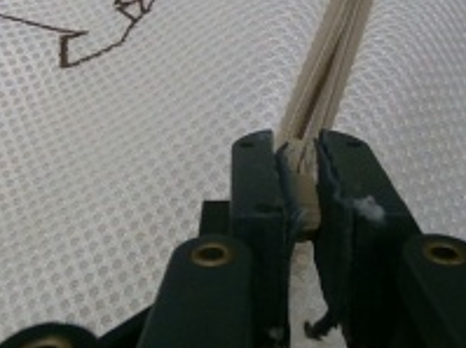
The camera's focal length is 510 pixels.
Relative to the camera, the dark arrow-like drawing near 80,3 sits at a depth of 20cm.
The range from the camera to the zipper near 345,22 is 19cm.
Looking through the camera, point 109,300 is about 14cm away.
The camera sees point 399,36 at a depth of 18cm.
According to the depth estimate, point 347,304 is 8cm from the camera.
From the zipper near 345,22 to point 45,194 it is 12cm.
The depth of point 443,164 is 17cm.
